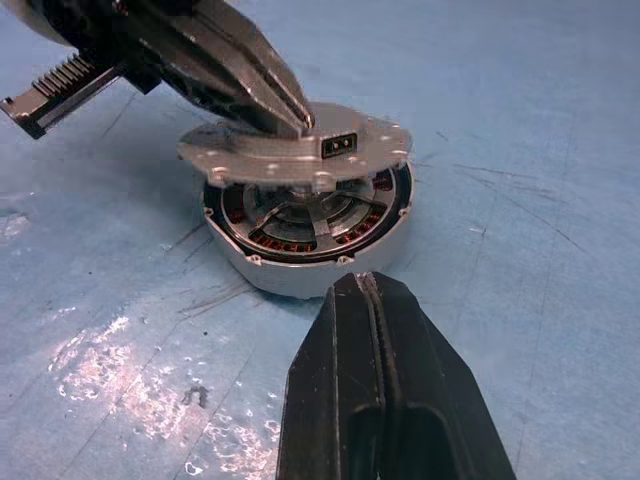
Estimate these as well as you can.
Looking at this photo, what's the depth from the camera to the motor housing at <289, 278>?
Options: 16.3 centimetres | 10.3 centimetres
16.3 centimetres

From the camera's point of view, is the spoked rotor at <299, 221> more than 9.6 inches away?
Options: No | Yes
No

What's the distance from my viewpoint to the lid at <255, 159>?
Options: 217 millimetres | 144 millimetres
144 millimetres

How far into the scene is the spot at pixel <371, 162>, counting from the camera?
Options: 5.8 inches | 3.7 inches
5.8 inches

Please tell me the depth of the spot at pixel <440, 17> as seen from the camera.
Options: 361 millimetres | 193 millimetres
361 millimetres

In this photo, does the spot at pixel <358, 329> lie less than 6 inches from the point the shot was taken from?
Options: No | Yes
Yes

